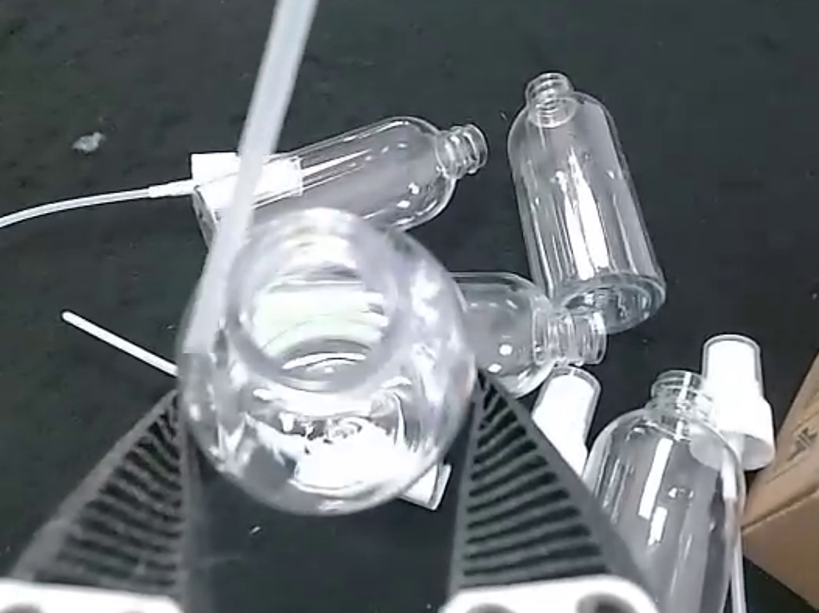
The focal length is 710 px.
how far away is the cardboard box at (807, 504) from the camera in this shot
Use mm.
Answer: 186
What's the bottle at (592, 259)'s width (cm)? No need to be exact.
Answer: 4
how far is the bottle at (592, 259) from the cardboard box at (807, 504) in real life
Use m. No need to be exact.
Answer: 0.09
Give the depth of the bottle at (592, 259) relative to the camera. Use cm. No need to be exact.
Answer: 23
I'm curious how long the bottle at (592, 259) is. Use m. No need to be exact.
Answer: 0.10
